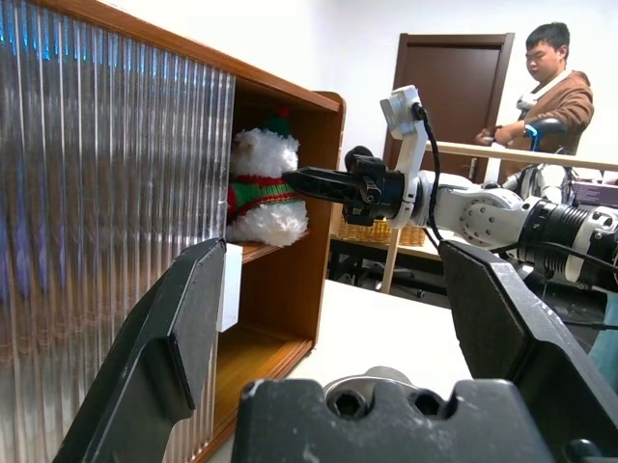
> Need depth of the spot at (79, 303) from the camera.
19.8cm.
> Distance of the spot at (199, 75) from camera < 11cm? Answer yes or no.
No.
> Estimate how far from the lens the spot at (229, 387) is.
40.4cm.
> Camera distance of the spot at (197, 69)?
24.0cm.
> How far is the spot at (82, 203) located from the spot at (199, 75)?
11.0cm.
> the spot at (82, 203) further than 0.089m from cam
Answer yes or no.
Yes.
